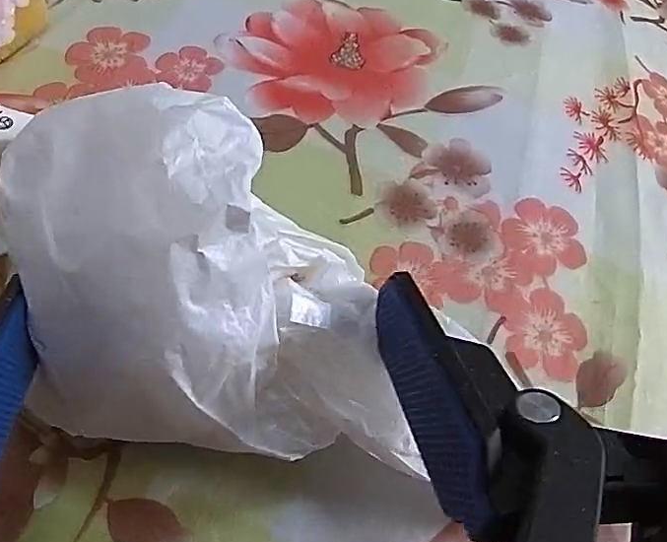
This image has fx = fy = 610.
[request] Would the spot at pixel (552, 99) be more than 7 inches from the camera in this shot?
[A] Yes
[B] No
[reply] A
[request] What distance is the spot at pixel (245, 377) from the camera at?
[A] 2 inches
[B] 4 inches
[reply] B
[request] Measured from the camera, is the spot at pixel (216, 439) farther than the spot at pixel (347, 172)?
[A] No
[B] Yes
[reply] A
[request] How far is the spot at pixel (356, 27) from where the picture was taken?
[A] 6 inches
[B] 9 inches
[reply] B
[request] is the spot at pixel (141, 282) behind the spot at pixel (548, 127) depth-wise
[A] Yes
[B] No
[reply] B
